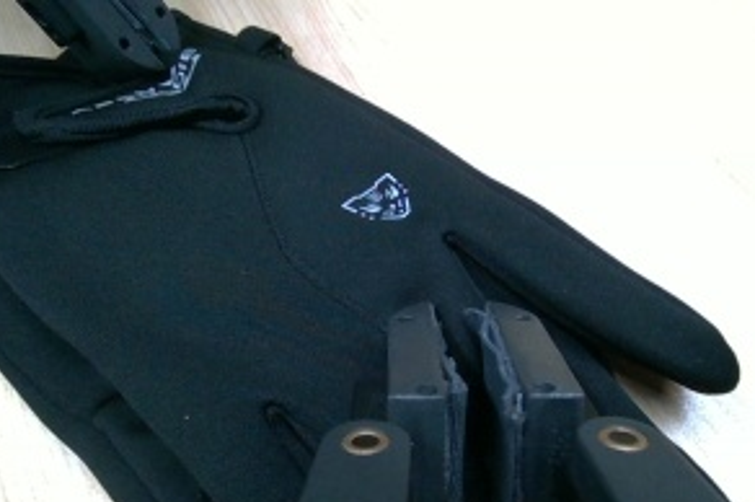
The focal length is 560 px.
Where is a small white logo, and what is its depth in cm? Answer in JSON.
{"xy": [381, 203], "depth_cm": 12.3}
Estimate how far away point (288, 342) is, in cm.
10.4
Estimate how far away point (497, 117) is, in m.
0.160
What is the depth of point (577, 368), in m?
0.102
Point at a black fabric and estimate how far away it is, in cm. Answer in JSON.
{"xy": [179, 231], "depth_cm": 12.2}
